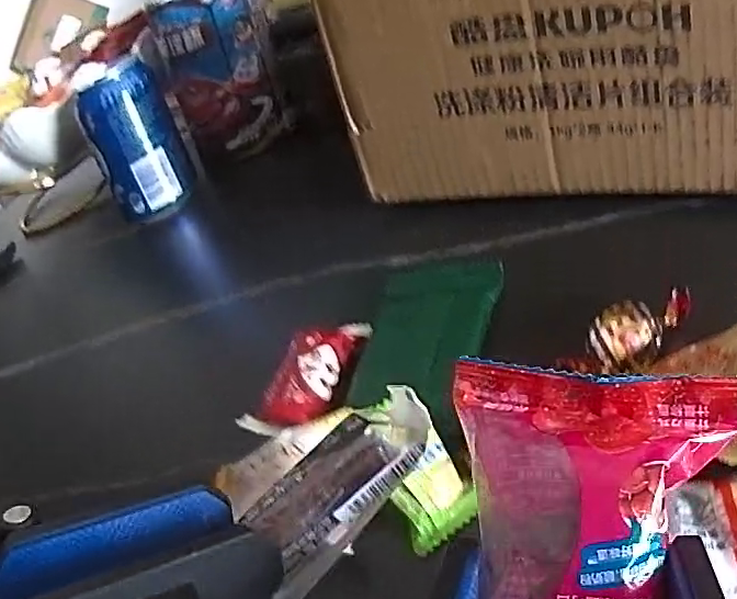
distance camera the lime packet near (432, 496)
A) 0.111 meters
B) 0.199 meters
B

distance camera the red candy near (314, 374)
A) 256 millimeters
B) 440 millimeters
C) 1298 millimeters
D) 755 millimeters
A

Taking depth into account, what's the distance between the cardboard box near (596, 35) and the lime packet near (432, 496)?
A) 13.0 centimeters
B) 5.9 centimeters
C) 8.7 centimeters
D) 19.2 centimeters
D

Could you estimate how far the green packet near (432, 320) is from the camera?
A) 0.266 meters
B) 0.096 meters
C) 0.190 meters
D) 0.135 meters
A

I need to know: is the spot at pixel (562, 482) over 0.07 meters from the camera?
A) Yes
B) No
A

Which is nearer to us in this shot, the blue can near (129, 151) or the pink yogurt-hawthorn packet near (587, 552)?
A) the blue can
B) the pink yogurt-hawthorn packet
B

